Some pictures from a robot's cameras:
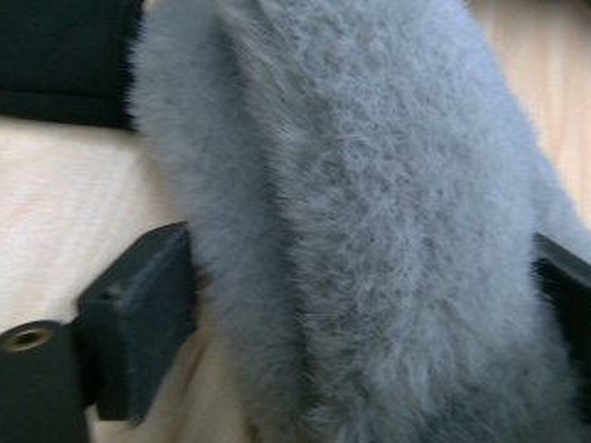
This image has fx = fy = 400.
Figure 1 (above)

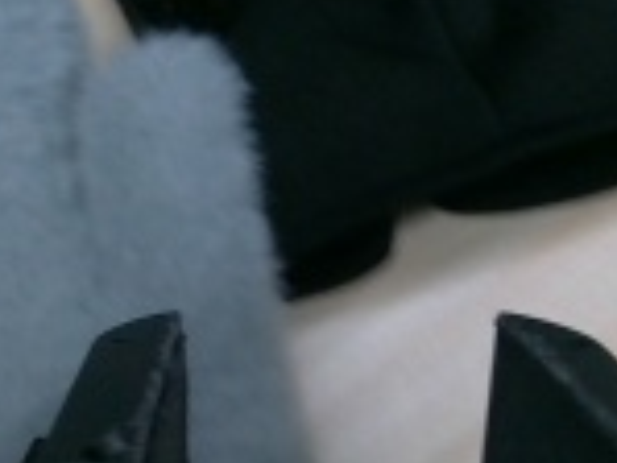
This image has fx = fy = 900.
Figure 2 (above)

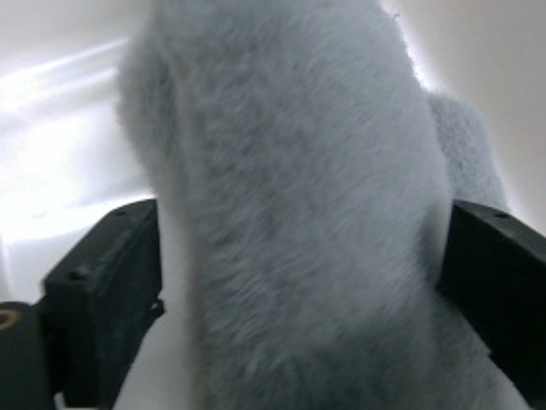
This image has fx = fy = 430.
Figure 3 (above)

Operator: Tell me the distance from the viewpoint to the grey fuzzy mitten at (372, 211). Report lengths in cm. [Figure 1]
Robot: 7.0
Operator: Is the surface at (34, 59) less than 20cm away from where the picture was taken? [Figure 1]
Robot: Yes.
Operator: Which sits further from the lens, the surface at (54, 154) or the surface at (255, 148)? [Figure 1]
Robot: surface at (54, 154)
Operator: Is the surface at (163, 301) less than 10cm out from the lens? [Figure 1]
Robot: Yes.
